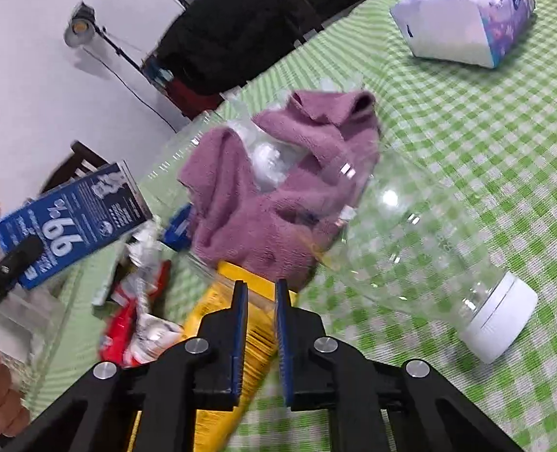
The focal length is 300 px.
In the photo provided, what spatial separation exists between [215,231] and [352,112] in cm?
12.5

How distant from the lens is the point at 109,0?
1.129m

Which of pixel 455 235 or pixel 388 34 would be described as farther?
pixel 388 34

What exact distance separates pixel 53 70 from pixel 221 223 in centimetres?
166.8

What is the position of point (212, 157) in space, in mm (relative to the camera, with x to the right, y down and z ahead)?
(-48, -49, 207)

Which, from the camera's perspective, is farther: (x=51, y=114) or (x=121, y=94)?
(x=121, y=94)

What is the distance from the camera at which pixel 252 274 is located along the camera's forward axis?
0.175 m

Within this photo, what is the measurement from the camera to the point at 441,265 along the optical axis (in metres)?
0.126

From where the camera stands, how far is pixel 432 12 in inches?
6.26

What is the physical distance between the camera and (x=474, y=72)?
170mm

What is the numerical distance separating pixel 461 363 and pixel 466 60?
20.8cm

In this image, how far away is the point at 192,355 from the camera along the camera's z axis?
73mm

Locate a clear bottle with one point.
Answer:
[423,250]

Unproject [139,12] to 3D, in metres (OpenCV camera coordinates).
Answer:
(-0.774, -1.205, 1.231)

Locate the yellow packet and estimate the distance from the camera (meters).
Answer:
[258,343], 0.151 meters

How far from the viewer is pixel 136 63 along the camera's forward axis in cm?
137.7

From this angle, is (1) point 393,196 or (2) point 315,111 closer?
(1) point 393,196

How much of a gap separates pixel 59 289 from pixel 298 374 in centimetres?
81.2

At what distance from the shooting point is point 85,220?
0.215 m
